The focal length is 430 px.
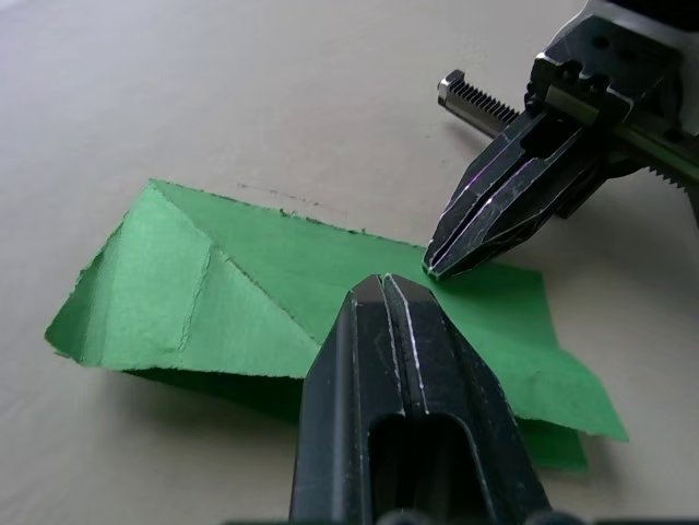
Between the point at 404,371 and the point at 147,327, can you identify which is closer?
the point at 404,371

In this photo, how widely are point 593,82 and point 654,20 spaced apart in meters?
0.03

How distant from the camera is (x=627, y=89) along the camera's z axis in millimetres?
134

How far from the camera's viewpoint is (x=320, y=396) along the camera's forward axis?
6.1 centimetres

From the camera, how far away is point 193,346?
9.5cm

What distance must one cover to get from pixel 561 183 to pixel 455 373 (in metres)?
0.11

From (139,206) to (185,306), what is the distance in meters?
0.05

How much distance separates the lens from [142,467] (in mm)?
102

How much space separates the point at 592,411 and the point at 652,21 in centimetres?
12.7

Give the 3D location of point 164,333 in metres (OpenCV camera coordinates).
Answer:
(-0.042, 0.016, 0.097)

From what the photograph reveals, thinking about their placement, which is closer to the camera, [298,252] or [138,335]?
[138,335]

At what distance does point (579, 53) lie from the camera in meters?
0.14

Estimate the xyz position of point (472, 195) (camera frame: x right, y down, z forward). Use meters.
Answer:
(0.042, -0.023, 0.149)

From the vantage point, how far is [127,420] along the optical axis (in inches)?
4.20

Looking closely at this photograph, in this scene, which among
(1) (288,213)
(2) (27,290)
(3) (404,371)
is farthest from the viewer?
(1) (288,213)

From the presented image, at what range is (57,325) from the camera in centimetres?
10.7

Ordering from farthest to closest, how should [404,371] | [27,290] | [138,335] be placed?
[27,290] → [138,335] → [404,371]

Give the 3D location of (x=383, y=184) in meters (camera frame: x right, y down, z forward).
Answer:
(0.014, -0.032, 0.178)

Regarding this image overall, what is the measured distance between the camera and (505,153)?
0.15m

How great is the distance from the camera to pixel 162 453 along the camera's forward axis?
104mm

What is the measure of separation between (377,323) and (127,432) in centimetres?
7.7

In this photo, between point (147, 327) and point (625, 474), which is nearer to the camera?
point (147, 327)

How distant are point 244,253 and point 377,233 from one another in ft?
0.19
